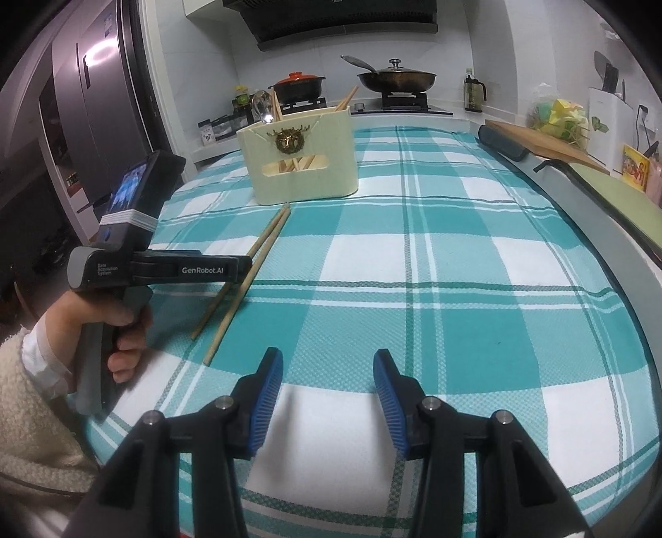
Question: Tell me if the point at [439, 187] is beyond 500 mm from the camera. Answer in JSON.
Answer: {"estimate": false}

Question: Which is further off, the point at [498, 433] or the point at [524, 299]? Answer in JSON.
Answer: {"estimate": "point at [524, 299]"}

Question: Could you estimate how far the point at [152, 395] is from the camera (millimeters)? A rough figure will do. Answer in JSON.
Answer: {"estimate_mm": 155}

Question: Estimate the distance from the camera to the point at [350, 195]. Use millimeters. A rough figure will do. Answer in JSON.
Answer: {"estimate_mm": 352}

